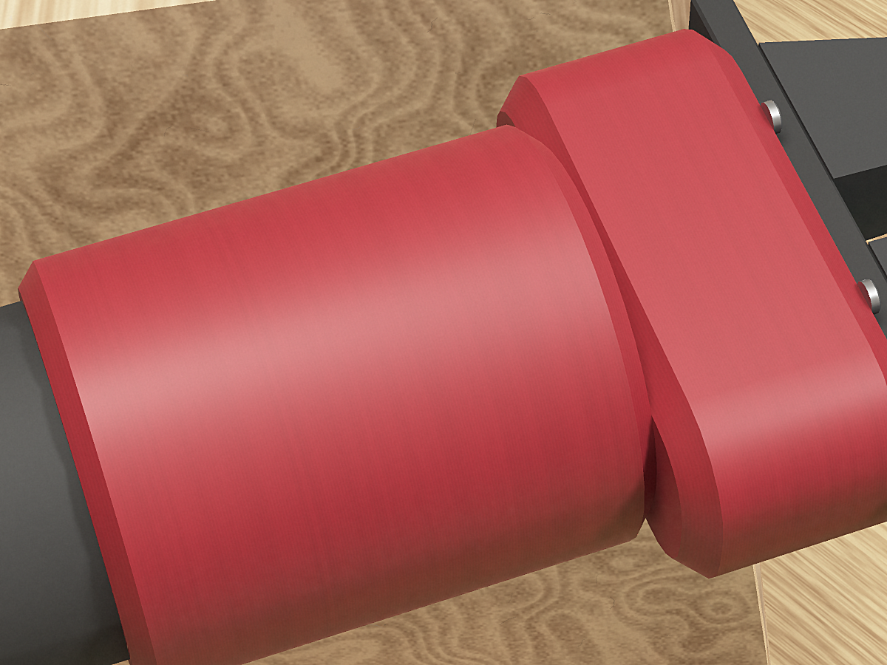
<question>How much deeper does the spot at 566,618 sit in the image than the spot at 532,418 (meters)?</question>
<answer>0.233</answer>
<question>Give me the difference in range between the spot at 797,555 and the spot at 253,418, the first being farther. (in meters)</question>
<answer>0.327</answer>
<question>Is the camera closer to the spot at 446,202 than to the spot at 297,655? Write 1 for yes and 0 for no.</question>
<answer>1</answer>
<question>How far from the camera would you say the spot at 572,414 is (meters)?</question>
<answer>0.348</answer>
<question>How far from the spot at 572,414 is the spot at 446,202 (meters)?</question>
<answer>0.033</answer>
